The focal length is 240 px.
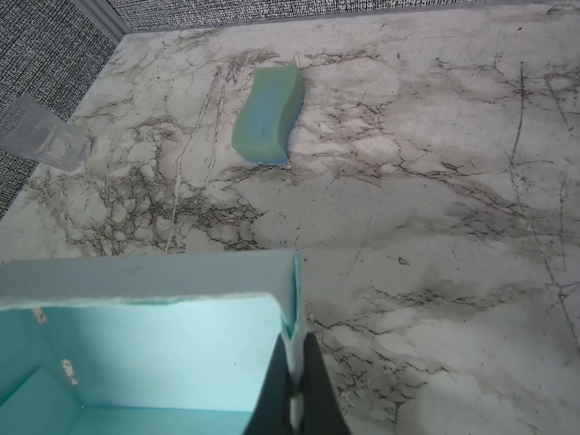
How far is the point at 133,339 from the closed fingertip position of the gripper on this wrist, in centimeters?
9.2

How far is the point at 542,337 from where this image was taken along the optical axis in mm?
157

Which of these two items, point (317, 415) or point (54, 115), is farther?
point (54, 115)

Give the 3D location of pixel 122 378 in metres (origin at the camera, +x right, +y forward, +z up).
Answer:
(-0.093, 0.144, -0.085)

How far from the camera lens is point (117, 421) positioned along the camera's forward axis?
0.475 feet

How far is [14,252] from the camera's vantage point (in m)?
0.410

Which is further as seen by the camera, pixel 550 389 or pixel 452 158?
pixel 452 158

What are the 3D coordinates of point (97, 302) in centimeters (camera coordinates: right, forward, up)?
(-6.3, 8.4, -2.6)

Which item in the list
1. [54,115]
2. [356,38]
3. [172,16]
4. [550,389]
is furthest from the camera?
[172,16]

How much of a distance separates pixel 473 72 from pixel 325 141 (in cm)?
15.8

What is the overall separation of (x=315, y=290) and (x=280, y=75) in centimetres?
22.6

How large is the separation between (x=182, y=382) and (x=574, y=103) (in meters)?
0.348

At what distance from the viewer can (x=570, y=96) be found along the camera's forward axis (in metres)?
0.193

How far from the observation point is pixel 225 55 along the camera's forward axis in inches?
15.21

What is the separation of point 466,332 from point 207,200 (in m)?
0.278

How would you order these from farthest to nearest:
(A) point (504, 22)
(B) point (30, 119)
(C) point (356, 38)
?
(B) point (30, 119)
(C) point (356, 38)
(A) point (504, 22)

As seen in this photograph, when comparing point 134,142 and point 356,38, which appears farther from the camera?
point 134,142

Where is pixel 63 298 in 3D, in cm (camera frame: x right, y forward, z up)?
(-7.7, 8.7, -2.6)

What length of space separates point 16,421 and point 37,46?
2.161 feet

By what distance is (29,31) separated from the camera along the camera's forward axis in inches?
18.75

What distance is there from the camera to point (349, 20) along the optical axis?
314 mm

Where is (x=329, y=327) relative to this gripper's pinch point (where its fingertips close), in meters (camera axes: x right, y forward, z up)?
(0.031, 0.111, -0.039)

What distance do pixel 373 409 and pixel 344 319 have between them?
59mm

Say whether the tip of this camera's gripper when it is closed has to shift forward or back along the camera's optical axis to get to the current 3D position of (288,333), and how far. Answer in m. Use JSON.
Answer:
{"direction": "back", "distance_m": 0.020}

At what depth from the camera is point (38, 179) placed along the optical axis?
0.462 metres

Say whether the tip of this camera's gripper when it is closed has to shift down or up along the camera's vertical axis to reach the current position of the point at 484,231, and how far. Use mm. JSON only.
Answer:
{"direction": "up", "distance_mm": 37}

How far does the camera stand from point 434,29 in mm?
262
